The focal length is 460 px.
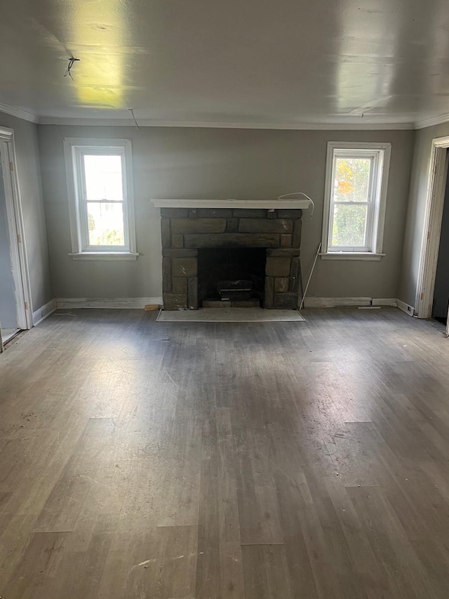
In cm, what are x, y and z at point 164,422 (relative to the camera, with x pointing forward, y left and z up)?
(322, 43, -87)

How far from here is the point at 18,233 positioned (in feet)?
17.2

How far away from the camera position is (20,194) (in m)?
5.29

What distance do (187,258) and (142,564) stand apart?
14.4ft

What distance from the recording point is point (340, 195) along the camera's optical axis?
6.30 meters

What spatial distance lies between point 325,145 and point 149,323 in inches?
129

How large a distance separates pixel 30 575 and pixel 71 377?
7.25ft

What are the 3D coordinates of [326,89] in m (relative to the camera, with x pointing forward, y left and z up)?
(3.89, -0.86, 1.77)

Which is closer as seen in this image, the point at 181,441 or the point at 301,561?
the point at 301,561

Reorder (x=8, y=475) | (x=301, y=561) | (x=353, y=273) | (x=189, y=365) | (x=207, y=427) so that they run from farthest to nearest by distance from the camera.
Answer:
1. (x=353, y=273)
2. (x=189, y=365)
3. (x=207, y=427)
4. (x=8, y=475)
5. (x=301, y=561)

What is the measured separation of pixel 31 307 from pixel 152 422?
300 centimetres

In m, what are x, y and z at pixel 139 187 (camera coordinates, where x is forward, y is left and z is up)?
(6.09, 1.12, 1.48)

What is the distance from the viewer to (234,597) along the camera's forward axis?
1829mm

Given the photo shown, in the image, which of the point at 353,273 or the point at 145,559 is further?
the point at 353,273

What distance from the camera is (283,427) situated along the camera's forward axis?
317cm

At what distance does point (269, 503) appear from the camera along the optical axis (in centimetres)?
238

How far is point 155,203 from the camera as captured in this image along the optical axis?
19.2 ft

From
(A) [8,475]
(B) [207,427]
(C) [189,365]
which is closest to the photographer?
(A) [8,475]

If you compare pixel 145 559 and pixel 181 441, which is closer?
pixel 145 559

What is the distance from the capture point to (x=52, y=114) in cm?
554

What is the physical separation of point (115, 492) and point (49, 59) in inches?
108

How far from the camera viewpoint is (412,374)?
4116 millimetres

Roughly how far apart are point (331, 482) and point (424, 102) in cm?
378
